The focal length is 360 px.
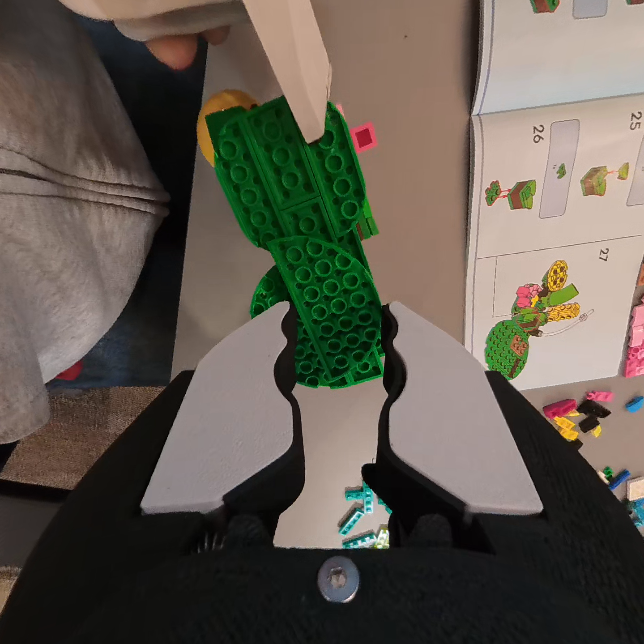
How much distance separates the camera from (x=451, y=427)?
75mm

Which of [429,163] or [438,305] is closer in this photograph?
[429,163]

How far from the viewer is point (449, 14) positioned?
189mm

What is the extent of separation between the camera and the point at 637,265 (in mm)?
241

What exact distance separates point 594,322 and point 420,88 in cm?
20.5

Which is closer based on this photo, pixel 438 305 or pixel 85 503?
pixel 85 503

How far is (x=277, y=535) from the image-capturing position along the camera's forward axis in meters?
0.329

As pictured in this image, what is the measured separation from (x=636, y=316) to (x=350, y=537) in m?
0.302

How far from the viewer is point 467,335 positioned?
0.848ft

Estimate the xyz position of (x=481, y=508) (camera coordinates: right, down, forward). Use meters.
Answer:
(0.028, 0.033, 0.060)

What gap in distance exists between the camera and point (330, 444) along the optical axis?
29.3 centimetres

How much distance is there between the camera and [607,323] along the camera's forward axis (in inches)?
10.13

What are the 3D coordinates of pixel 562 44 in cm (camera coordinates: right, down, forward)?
(12.5, -14.2, 18.1)

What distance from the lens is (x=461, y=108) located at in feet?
0.673

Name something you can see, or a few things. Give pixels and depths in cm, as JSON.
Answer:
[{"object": "green plastic brick-built model", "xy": [321, 285], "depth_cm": 13.8}, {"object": "green brick model", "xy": [307, 225], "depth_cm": 13.4}, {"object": "open instruction booklet", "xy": [563, 225], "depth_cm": 22.8}, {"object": "grey tabletop", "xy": [419, 39], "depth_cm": 19.3}]

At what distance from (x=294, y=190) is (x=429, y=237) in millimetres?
131

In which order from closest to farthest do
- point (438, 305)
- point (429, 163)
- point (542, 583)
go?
point (542, 583) < point (429, 163) < point (438, 305)

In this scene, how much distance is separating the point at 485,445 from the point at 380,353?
83 mm
